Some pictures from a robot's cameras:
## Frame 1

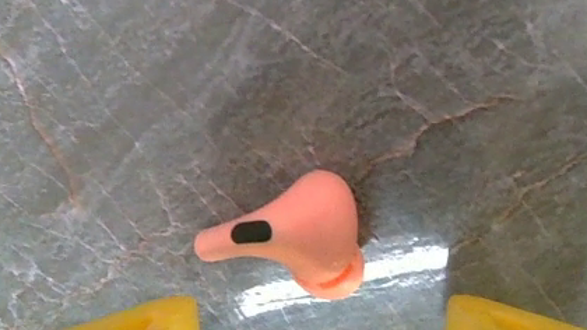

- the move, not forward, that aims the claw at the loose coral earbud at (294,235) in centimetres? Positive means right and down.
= (-0.5, -1.7)
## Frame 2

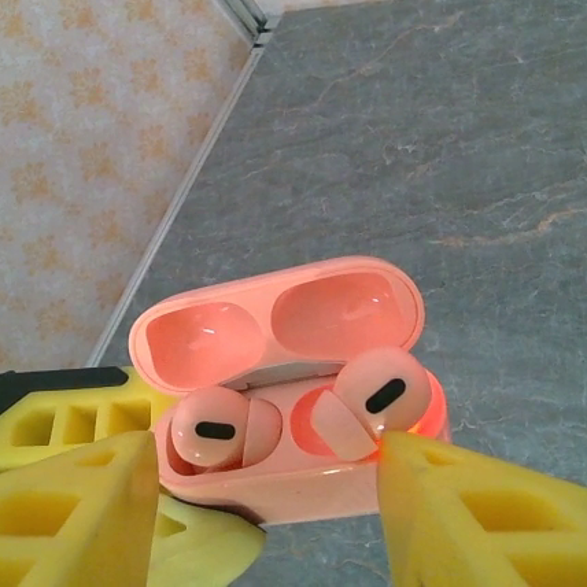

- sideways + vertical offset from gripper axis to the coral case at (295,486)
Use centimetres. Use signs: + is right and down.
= (0.5, 1.2)
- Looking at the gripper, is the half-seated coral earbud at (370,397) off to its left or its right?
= right
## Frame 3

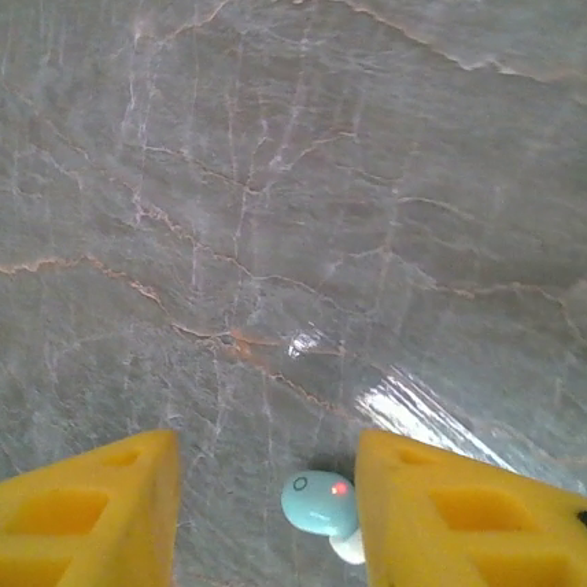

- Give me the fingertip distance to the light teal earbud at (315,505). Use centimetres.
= 5.7
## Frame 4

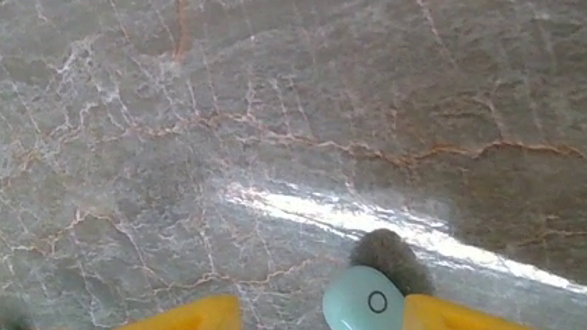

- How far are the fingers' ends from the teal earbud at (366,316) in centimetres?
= 1.8
